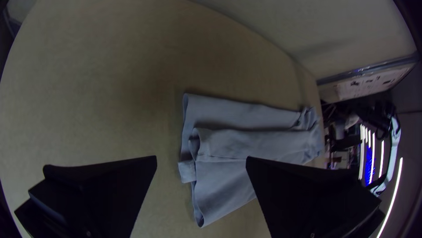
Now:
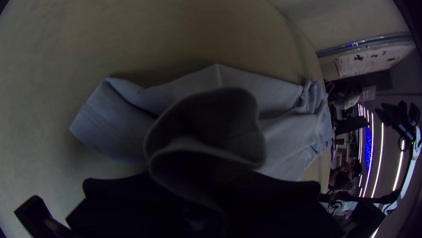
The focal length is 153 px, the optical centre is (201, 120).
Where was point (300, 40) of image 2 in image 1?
[302, 74]
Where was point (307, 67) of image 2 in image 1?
[305, 96]
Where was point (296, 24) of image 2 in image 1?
[300, 61]
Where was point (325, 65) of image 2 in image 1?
[325, 91]
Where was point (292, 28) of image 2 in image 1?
[296, 66]
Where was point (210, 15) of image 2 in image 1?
[252, 71]
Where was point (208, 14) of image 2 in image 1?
[251, 71]
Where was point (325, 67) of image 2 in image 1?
[325, 92]
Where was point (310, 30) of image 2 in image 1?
[311, 65]
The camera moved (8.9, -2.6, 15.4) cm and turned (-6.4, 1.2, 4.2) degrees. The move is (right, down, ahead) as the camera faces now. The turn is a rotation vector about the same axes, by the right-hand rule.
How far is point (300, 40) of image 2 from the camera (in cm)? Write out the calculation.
In image 1: (302, 74)
Lens distortion: too large to triangulate
Depth by eye ≈ 40.7 cm
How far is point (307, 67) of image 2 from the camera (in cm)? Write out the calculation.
In image 1: (305, 96)
Lens distortion: too large to triangulate
Depth by eye ≈ 38.3 cm
